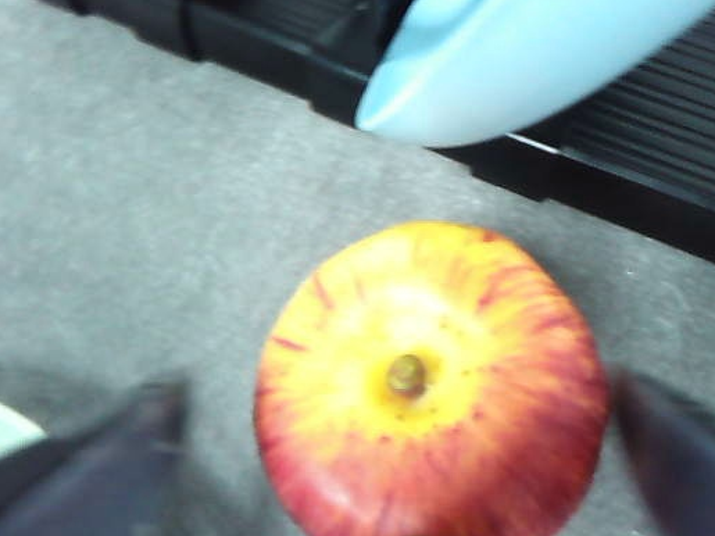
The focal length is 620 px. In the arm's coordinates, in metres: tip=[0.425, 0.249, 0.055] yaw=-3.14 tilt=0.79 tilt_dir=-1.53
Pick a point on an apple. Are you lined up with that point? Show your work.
Apple: pixel (429, 395)
Spot straight below the gripper: (404, 379)
Error right in the picture ≈ 0.005 m
Error up in the picture ≈ -0.008 m
Picture right, in the arm's axes = (cos(yaw), sin(yaw)) = (cos(-3.14), sin(-3.14)) = (-1.000, -0.002)
Picture up, in the arm's axes = (-sin(yaw), cos(yaw)) = (0.002, -1.000)
Move = error right * picture right + error up * picture up = 0.005 * (-1.000, -0.002) + (-0.008) * (0.002, -1.000) = (-0.005, 0.008) m
Target = tip + move = (0.425, 0.249) + (-0.005, 0.008) = (0.420, 0.257) m
Distance to move = sqrt((-0.005)^2 + 0.008^2) = 0.009 m
Lined up (within 0.02 m)? 0.009 < 0.02, so yes
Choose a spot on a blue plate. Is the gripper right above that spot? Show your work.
Blue plate: pixel (561, 27)
Spot straight below the gripper: (404, 379)
Error right in the picture ≈ 0.021 m
Error up in the picture ≈ 0.025 m
Picture right, in the arm's axes = (cos(yaw), sin(yaw)) = (cos(-3.14), sin(-3.14)) = (-1.000, -0.002)
Picture up, in the arm's axes = (-sin(yaw), cos(yaw)) = (0.002, -1.000)
Move = error right * picture right + error up * picture up = 0.021 * (-1.000, -0.002) + 0.025 * (0.002, -1.000) = (-0.021, -0.025) m
Target = tip + move = (0.425, 0.249) + (-0.021, -0.025) = (0.404, 0.224) m
Distance to move = sqrt((-0.021)^2 + (-0.025)^2) = 0.033 m
Lined up (within 0.02 m)? 0.033 >= 0.02, so no
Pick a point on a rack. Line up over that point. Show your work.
Rack: pixel (700, 150)
Spot straight below the gripper: (404, 379)
Error right in the picture ≈ 0.084 m
Error up in the picture ≈ 0.074 m
Picture right, in the arm's axes = (cos(yaw), sin(yaw)) = (cos(-3.14), sin(-3.14)) = (-1.000, -0.002)
Picture up, in the arm's axes = (-sin(yaw), cos(yaw)) = (0.002, -1.000)
Move = error right * picture right + error up * picture up = 0.084 * (-1.000, -0.002) + 0.074 * (0.002, -1.000) = (-0.084, -0.074) m
Target = tip + move = (0.425, 0.249) + (-0.084, -0.074) = (0.341, 0.175) m
Distance to move = sqrt((-0.084)^2 + (-0.074)^2) = 0.112 m
Lined up before moving (within 0.02 m)? 0.112 >= 0.02, so no
